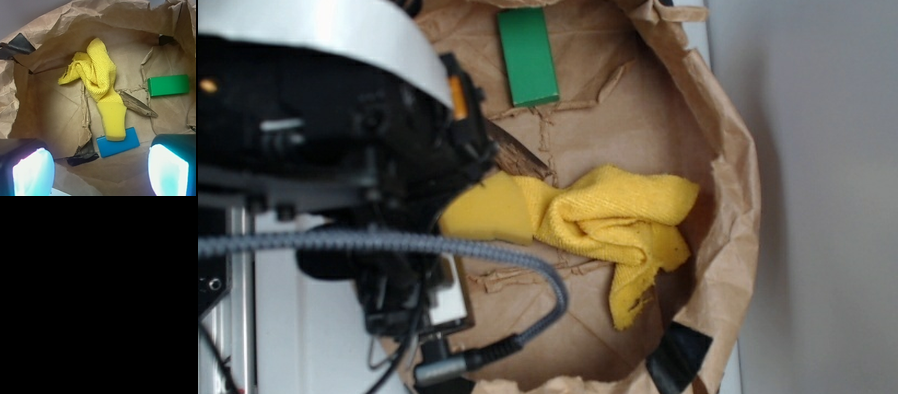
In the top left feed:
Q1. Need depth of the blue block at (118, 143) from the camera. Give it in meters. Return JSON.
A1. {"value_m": 0.197}

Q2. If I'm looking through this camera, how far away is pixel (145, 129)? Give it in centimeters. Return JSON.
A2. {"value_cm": 21.6}

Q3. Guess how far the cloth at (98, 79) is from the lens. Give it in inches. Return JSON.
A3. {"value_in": 7.6}

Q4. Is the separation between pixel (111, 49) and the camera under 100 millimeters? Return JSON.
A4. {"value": false}

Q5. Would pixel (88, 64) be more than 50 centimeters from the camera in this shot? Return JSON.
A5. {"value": false}

